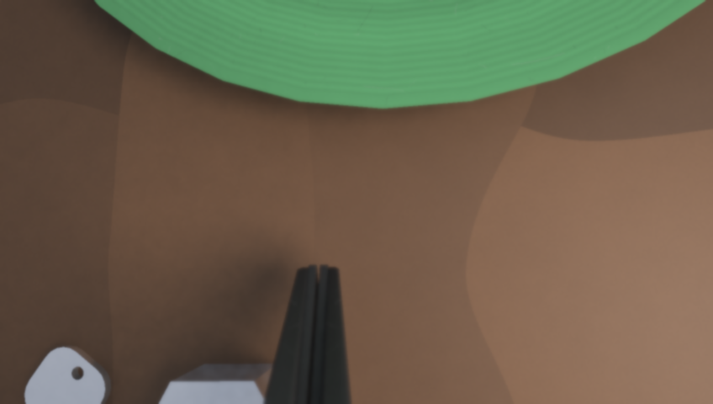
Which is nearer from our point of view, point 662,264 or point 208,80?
point 662,264

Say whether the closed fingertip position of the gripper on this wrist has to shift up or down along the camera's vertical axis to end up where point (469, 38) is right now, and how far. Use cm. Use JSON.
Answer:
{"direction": "up", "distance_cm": 6.4}

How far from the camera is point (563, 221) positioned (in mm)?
139

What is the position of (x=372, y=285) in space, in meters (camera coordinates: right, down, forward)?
(0.005, 0.024, 0.144)

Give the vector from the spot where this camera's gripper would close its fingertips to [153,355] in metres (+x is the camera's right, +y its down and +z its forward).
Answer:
(-0.052, 0.026, 0.021)

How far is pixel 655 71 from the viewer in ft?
0.46

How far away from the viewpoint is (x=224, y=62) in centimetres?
13.7

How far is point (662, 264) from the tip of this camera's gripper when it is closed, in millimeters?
93

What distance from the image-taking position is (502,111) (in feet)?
0.47

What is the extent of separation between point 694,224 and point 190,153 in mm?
146

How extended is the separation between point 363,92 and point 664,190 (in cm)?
8.7

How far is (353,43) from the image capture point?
0.14 m

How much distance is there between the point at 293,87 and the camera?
134 mm

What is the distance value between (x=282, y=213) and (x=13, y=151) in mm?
94

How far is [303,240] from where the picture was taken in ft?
0.48

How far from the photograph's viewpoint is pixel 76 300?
6.11 inches

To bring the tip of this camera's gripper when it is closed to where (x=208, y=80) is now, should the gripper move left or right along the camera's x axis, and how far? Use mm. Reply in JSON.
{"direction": "left", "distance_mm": 37}

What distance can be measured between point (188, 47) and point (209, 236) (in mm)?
55

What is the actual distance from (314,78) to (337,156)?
0.03m

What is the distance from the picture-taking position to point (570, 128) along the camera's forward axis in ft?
0.46

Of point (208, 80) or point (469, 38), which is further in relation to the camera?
point (208, 80)

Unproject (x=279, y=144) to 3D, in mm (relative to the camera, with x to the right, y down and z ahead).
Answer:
(-24, -18, 152)

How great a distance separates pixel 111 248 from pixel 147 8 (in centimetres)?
7.3

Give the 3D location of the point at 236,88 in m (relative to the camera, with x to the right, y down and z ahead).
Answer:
(-0.037, -0.035, 0.155)
